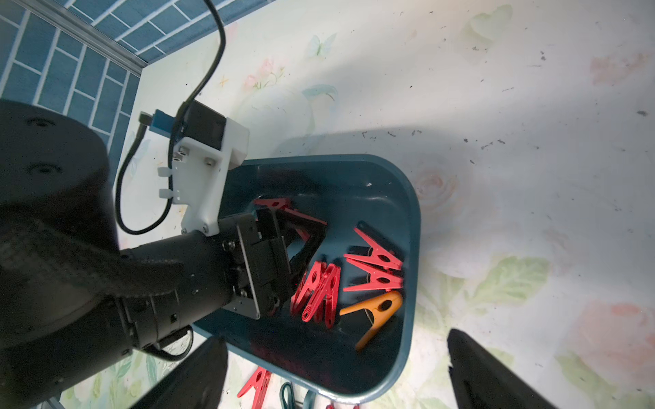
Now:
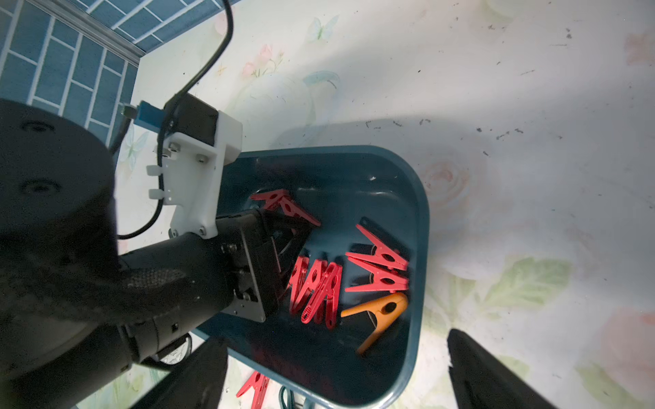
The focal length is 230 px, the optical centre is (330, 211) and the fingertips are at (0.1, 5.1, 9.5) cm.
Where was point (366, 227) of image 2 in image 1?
[362, 230]
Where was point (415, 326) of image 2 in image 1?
[408, 321]
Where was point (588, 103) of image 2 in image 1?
[561, 117]
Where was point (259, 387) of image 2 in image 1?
[260, 386]
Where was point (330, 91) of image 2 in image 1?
[329, 103]
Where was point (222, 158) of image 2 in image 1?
[227, 161]
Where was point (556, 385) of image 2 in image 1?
[538, 373]
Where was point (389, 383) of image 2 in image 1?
[384, 374]
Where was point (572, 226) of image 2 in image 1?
[549, 227]
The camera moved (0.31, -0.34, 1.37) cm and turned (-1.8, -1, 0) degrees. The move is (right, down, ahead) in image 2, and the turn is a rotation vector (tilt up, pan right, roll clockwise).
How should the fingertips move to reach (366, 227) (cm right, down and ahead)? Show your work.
In image 1: (362, 230)
Lens distortion: small
Without the rotation = (362, 230) rotated by (1.8, 1, 0) degrees = (366, 223)
Parallax in y = 223 − 227 = -4 px, too small to triangulate
Depth ≈ 22.1 cm
Right of the camera = (x − centre x) × depth / focal length = (366 − 330) × 22.1 / 230 = 3.5 cm
Down from the camera = (y − centre y) × depth / focal length = (227 − 211) × 22.1 / 230 = 1.5 cm
From the fingertips = (right, down, depth) − fingertips = (3.5, 1.5, 22.1) − (0.1, 5.1, 9.5) = (3.4, -3.6, 12.6) cm
Would the fingertips close on that exact spot? no
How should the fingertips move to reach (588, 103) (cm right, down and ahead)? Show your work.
In image 1: (561, 117)
Lens distortion: small
Without the rotation = (561, 117) rotated by (1.8, 1, 0) degrees = (572, 107)
Parallax in x = 572 − 588 = -16 px
Pixels from centre = 572 − 330 = 242 px
Depth = (focal length × move right − pixels from centre × move ahead) / parallax = (230 × 0.31 − 242 × 1.37) / (-16) = (71.3 − 331.54) / (-16) = -260.24 / (-16) = 16.3 cm
Right of the camera ≈ 18.3 cm
Down from the camera ≈ -7.3 cm
From the fingertips = (right, down, depth) − fingertips = (18.3, -7.3, 16.3) − (0.1, 5.1, 9.5) = (18.2, -12.4, 6.8) cm
Would the fingertips close on that exact spot? no
